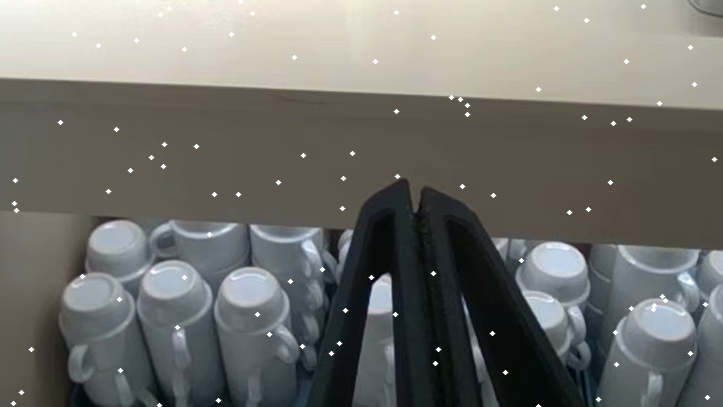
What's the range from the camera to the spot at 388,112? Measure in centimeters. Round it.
43 cm

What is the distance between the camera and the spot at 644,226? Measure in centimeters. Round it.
47 cm

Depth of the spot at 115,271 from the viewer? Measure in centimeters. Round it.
79 cm

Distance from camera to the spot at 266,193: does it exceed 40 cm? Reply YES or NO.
YES

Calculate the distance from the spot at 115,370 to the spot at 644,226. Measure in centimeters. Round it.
52 cm

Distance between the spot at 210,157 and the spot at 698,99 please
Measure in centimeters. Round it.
26 cm

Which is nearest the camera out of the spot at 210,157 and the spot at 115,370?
the spot at 210,157

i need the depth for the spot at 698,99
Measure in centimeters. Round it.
42 cm

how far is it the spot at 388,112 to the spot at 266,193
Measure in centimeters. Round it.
9 cm

